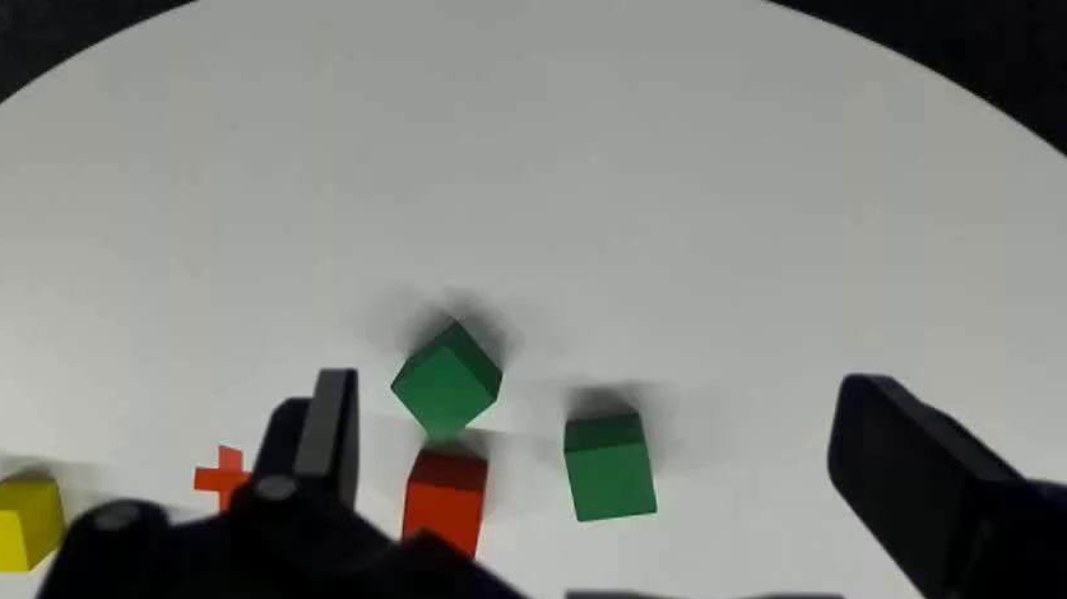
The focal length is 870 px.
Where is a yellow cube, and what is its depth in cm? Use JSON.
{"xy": [12, 523], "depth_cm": 62.3}
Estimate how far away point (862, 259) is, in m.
0.530
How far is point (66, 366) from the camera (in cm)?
64.4
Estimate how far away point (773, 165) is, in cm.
52.7
